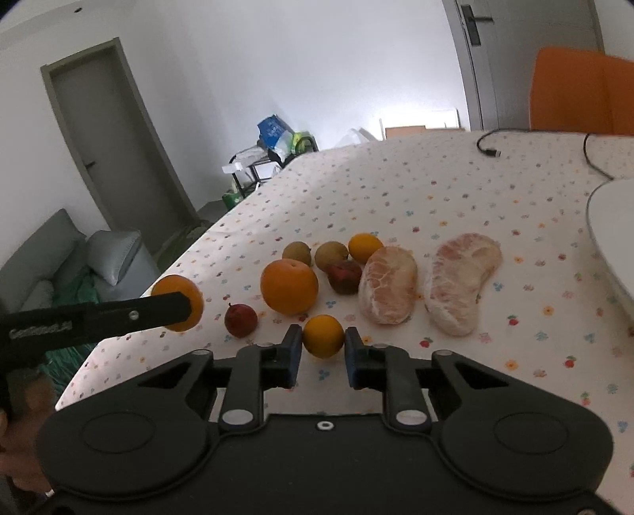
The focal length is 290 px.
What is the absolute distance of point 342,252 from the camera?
0.228 m

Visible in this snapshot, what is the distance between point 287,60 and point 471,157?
167.8 centimetres

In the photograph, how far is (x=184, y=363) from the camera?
7.9cm

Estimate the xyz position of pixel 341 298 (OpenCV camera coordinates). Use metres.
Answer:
(0.011, 0.026, 0.212)

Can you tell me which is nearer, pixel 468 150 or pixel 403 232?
pixel 403 232

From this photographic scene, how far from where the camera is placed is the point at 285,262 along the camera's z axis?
0.681 ft

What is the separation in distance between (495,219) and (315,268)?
0.534ft

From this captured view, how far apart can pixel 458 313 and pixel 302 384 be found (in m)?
0.099

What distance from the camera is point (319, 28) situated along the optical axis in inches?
51.28

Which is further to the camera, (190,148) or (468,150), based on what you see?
(190,148)

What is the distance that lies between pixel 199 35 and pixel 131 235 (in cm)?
153.4

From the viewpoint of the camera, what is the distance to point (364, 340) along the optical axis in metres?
0.176

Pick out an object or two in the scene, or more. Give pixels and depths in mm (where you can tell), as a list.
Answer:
- small orange [323, 336]: 129 mm
- white plate [612, 226]

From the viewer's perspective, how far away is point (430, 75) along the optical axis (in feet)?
4.168

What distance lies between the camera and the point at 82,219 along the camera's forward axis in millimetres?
1673

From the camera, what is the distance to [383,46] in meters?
1.258

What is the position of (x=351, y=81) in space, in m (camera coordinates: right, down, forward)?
(0.145, -1.046, 1.469)

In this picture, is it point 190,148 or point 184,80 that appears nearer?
point 184,80
